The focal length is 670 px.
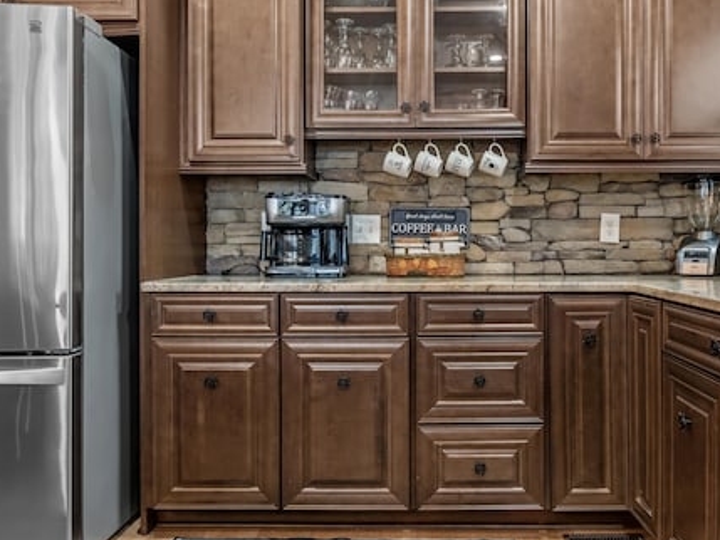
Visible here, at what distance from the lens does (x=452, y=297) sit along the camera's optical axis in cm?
243

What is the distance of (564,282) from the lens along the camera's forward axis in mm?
2403

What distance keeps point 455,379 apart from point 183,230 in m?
1.29

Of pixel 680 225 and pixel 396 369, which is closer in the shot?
pixel 396 369

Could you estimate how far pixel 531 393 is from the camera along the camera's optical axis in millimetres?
2412

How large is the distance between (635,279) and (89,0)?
2.30m

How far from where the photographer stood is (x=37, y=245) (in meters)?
2.21

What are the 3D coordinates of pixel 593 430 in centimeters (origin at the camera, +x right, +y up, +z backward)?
(84, -58, -238)

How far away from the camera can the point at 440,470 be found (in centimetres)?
245

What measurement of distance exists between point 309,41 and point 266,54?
0.61 ft

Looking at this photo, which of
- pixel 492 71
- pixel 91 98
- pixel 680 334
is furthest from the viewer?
pixel 492 71

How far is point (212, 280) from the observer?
104 inches

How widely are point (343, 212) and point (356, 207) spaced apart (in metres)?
0.30

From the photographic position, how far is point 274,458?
8.20 feet

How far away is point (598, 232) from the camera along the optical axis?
297 cm

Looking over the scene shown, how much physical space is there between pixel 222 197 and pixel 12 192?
1.05m

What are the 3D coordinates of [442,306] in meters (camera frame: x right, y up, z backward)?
(0.30, -0.13, -2.43)

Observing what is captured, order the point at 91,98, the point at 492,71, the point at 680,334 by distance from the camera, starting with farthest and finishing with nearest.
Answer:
the point at 492,71, the point at 91,98, the point at 680,334

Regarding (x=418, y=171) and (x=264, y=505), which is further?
(x=418, y=171)

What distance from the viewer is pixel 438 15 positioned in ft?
9.00

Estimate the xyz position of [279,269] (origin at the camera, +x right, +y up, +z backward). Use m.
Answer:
(-0.33, 0.01, -2.82)

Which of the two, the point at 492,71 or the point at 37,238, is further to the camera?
the point at 492,71

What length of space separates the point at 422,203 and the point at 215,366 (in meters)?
1.16
